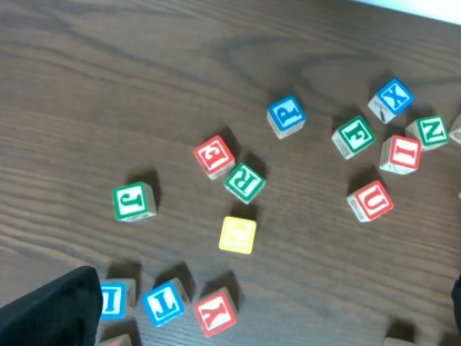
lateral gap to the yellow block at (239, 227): Left 3 cm
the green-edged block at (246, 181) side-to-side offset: Left 3 cm
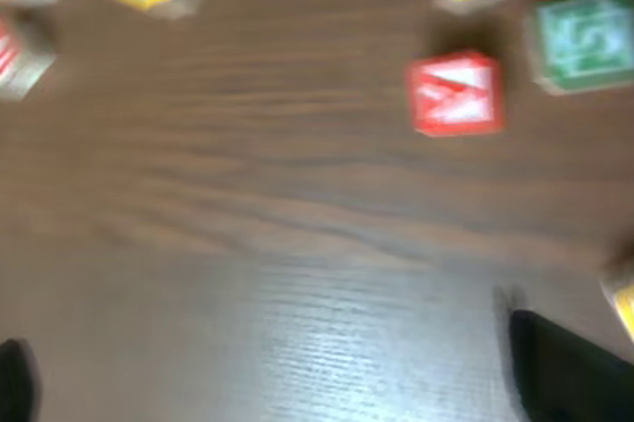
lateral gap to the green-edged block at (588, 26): Right 12 cm
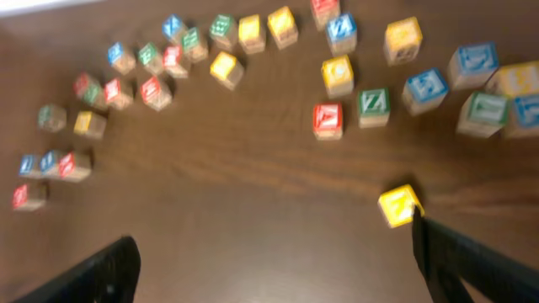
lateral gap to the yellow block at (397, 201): Right 12 cm
